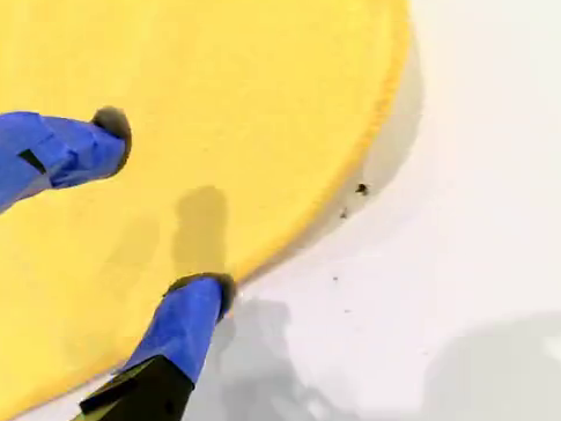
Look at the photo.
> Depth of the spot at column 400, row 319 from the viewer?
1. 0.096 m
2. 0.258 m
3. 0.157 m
3
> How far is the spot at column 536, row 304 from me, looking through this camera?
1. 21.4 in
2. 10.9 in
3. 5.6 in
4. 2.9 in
3
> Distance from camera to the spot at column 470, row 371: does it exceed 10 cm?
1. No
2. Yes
2
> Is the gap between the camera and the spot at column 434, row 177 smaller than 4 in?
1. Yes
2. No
2
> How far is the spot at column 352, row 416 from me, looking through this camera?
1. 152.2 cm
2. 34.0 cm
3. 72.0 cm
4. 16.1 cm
4
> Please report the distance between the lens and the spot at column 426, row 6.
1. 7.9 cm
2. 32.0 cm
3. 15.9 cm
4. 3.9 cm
3
